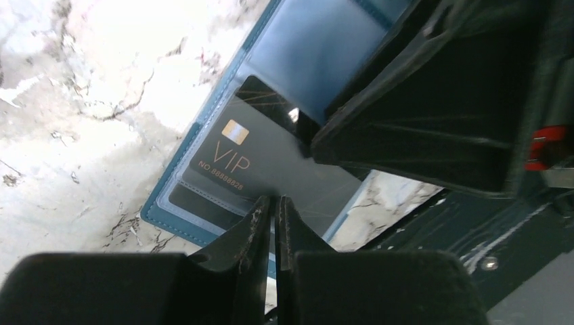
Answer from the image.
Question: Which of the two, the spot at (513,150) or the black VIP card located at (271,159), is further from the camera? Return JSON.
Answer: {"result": "black VIP card located at (271,159)"}

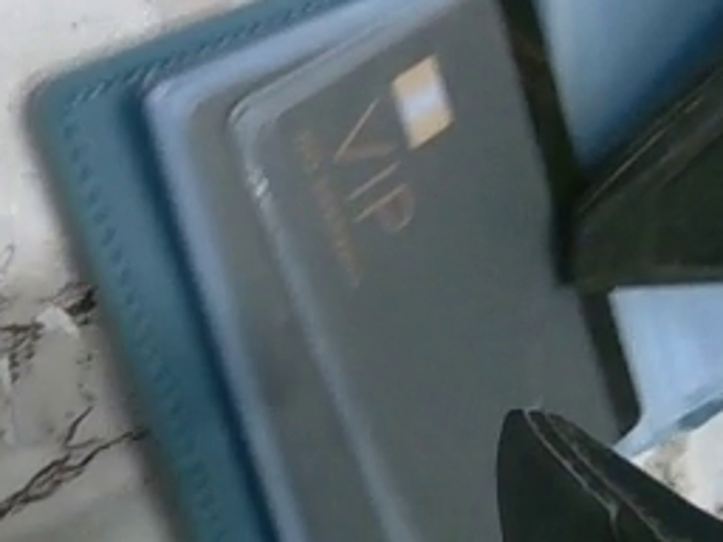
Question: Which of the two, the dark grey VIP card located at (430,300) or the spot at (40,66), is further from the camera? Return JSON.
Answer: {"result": "dark grey VIP card located at (430,300)"}

